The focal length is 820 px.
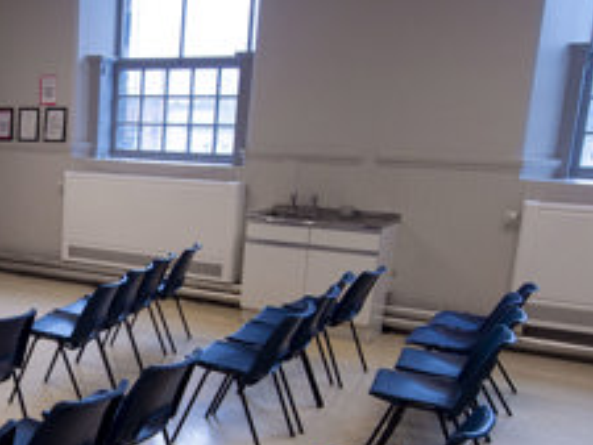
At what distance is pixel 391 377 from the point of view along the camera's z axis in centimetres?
413

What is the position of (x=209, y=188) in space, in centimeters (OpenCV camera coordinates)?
(-80, -30, 746)

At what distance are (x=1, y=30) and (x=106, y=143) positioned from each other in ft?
5.29

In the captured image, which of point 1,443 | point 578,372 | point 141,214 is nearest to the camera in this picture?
point 1,443

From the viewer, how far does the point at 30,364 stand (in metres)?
4.96

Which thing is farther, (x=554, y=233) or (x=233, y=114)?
(x=233, y=114)

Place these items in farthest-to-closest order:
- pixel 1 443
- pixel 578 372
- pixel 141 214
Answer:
pixel 141 214 > pixel 578 372 > pixel 1 443

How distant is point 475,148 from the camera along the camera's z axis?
687 centimetres

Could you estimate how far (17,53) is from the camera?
26.8 feet

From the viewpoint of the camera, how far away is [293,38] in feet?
23.8

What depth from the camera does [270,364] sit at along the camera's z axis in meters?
3.96

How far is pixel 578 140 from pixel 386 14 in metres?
1.72

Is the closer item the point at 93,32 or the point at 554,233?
the point at 554,233

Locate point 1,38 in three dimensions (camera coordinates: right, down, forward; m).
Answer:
(-3.02, -1.93, 8.22)

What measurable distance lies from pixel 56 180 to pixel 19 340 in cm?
481

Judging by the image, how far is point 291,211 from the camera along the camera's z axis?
725cm

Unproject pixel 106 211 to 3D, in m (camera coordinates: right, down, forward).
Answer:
(-1.80, -0.11, 7.74)

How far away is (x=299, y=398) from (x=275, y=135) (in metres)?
3.01

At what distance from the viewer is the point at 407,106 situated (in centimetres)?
703

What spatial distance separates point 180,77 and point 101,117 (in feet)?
2.96

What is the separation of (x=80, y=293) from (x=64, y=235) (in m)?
0.76

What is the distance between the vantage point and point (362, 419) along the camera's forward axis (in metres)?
4.72
